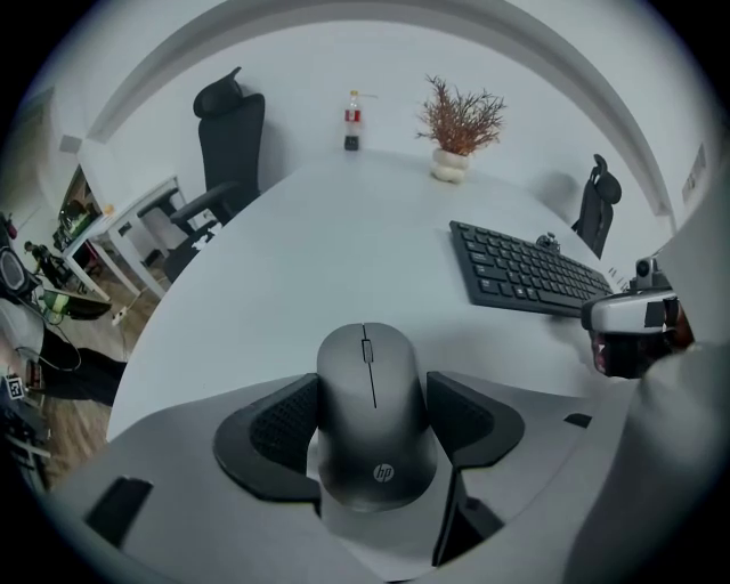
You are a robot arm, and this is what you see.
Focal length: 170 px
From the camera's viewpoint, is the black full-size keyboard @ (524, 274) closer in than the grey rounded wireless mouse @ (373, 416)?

No

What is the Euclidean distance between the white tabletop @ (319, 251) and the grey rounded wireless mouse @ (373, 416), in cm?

Best guess: 16.0 centimeters.

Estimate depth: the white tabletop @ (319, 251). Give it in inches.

About 7.1 inches from the camera.

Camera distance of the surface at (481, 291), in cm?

Roughly 14.7 centimeters from the viewpoint.

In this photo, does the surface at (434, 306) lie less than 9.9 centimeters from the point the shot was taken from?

No

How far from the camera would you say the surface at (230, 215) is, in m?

I'd estimate 0.472 meters.

